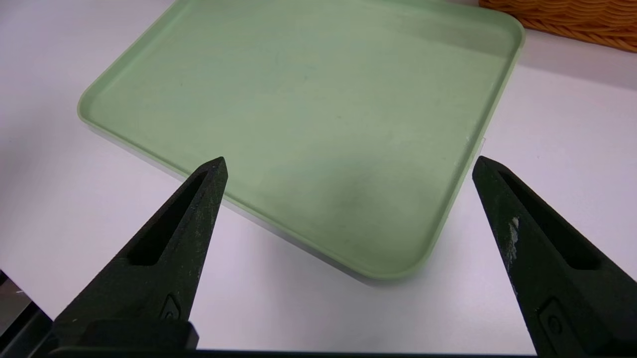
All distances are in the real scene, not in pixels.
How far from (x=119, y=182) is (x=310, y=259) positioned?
199 mm

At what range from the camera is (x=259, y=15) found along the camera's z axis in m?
0.37

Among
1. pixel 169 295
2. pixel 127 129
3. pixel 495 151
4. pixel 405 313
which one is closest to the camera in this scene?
pixel 169 295

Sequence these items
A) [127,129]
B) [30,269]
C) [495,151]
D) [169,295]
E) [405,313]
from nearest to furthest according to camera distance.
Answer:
[169,295]
[405,313]
[495,151]
[30,269]
[127,129]

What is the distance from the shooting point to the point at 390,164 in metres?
0.25

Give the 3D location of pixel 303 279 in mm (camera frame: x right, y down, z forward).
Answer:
(-12, 69, 228)

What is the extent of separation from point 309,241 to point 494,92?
0.20m

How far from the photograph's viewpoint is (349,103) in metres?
0.29

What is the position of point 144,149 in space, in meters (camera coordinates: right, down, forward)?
(-0.169, -0.030, 0.307)

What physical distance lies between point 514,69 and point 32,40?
59.3 cm

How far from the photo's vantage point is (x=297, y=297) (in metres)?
0.22

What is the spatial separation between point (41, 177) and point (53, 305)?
138 mm

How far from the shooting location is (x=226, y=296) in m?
0.23

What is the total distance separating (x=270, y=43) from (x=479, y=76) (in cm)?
21.1

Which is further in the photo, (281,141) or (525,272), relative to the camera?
(281,141)

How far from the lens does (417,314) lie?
0.20m

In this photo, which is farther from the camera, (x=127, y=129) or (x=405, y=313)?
(x=127, y=129)

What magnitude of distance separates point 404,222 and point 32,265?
312mm

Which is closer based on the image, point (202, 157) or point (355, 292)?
point (355, 292)

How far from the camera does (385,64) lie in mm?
302

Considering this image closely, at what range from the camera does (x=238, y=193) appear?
0.27 metres

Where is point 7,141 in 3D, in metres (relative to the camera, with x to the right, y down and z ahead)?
(-0.344, -0.043, 0.352)

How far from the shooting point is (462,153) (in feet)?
0.81
